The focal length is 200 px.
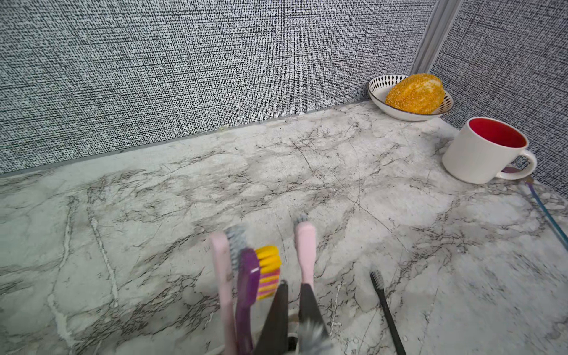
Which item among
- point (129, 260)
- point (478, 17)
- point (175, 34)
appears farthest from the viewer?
point (478, 17)

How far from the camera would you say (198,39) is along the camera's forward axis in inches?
14.21

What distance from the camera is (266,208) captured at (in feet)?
1.004

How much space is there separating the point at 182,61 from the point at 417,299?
19.96 inches

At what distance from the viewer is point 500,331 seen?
0.700 feet

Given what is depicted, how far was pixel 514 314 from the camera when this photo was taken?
22.5 centimetres

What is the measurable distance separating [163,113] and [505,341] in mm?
600

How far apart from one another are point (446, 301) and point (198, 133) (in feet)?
1.666

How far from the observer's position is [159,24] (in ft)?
1.078

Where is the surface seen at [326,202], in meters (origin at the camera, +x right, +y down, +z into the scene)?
(0.057, 0.033, 0.316)

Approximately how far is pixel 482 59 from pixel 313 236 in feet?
2.066

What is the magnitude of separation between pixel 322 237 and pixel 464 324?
0.173 m

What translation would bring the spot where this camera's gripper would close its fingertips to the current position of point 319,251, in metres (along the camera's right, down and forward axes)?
(0.040, 0.038, 0.171)

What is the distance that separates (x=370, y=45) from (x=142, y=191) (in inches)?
22.75

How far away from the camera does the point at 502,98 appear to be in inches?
17.34

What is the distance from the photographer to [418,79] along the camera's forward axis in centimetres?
44.4

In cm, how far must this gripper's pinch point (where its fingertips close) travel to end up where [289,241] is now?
18.0

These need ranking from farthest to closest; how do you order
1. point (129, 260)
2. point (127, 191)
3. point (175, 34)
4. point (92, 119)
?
1. point (92, 119)
2. point (175, 34)
3. point (127, 191)
4. point (129, 260)

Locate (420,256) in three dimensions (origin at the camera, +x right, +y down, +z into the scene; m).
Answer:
(0.174, 0.094, 0.265)

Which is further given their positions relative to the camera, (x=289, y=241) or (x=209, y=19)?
(x=209, y=19)

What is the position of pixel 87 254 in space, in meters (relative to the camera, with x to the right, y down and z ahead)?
(-0.261, 0.088, 0.254)

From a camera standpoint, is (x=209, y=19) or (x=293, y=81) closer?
(x=209, y=19)

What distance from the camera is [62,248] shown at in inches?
10.13

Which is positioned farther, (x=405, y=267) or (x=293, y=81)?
(x=293, y=81)

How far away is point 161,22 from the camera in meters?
0.328

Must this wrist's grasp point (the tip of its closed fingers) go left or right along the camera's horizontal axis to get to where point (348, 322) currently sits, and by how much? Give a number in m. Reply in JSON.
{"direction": "right", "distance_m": 0.063}

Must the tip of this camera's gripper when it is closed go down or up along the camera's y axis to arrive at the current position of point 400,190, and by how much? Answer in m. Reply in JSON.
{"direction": "up", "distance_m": 0.036}
